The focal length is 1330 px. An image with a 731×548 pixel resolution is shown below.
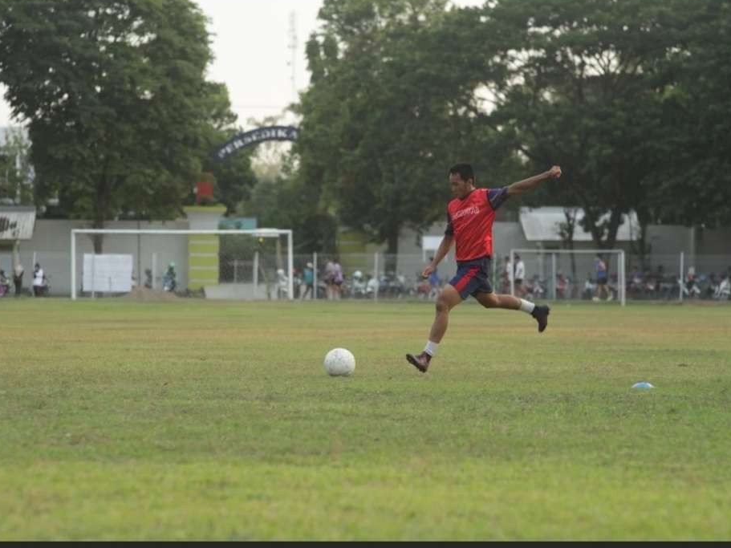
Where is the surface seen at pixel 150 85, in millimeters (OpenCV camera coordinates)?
(-10064, -8825, 62179)

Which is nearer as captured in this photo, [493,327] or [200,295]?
[493,327]

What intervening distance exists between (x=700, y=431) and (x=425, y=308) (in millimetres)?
37978

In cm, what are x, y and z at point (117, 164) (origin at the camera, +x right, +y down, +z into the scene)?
(-1192, -529, 6390)

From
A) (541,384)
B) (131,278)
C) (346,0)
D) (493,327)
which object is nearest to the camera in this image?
(541,384)

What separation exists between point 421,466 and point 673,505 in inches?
66.8

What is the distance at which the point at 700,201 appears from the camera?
55.8 metres

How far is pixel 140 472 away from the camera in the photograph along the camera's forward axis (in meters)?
7.83

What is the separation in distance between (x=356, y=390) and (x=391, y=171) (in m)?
53.2

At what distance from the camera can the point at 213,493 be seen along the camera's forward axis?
720 cm

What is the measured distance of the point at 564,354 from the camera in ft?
64.3

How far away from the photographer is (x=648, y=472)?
802cm

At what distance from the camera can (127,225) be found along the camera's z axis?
227 ft

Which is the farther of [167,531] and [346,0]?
[346,0]

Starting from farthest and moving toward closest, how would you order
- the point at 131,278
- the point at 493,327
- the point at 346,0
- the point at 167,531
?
the point at 346,0, the point at 131,278, the point at 493,327, the point at 167,531

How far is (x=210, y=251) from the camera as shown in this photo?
2573 inches

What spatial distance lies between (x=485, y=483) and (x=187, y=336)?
17.6 m

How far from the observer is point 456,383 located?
13902 millimetres

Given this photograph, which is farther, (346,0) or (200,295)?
(346,0)

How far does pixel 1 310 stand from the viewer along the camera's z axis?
40.3 metres

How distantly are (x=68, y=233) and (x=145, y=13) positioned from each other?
512 inches

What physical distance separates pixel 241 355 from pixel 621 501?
1211 centimetres

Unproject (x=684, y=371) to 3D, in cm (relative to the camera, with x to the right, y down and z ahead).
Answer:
(384, 118, 1608)
